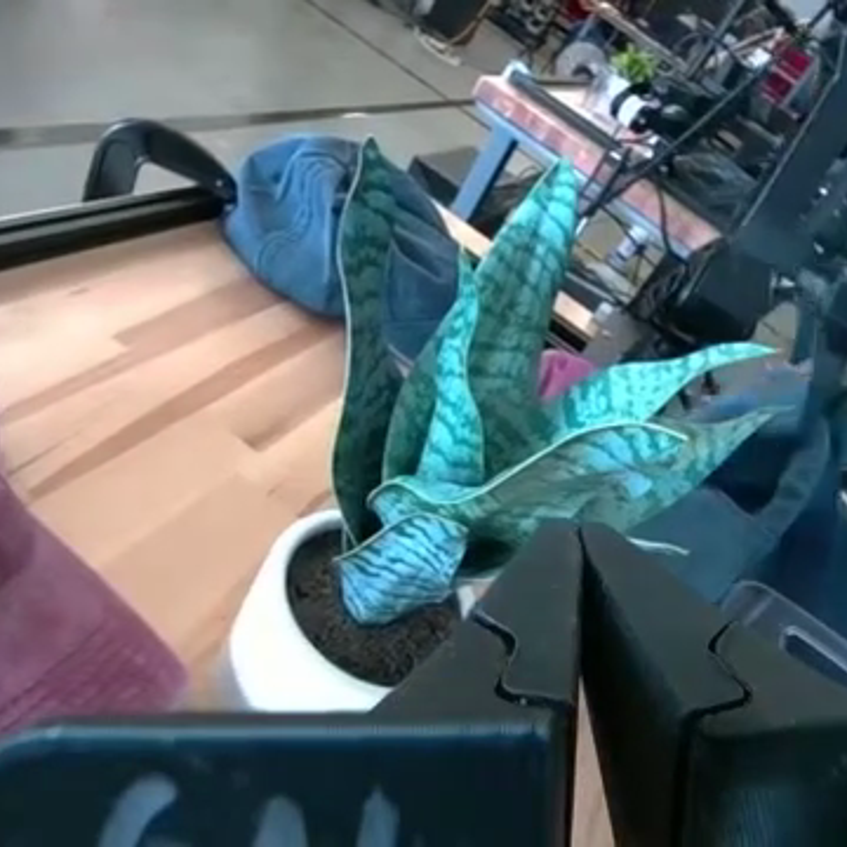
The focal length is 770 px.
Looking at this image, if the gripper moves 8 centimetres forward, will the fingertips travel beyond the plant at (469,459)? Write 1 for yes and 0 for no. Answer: 0
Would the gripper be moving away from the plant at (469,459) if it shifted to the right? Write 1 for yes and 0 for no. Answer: 1
